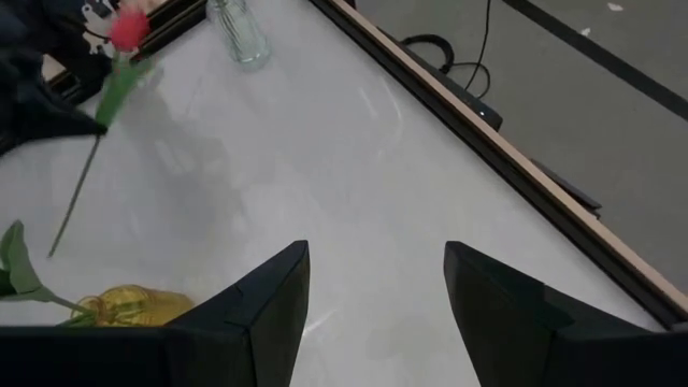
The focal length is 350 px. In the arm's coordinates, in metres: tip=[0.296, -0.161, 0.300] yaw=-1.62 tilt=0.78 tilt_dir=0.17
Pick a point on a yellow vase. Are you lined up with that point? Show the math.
Yellow vase: pixel (132, 305)
Where the gripper would land if lowered straight down: (413, 316)
Gap right in the image ≈ -0.276 m
Gap up in the image ≈ 0.006 m
Image right, in the arm's axes = (cos(yaw), sin(yaw)) = (cos(-1.62), sin(-1.62)) = (-0.049, -0.999)
Image up, in the arm's axes = (-sin(yaw), cos(yaw)) = (0.999, -0.049)
Move = gap right × image right + gap up × image up = -0.276 × (-0.049, -0.999) + 0.006 × (0.999, -0.049) = (0.020, 0.275) m
New position = tip + move = (0.296, -0.161) + (0.020, 0.275) = (0.316, 0.114) m
Length of the move = √(0.020² + 0.275²) = 0.276 m
Lined up (within 0.02 m)? 0.276 ≥ 0.02, so no
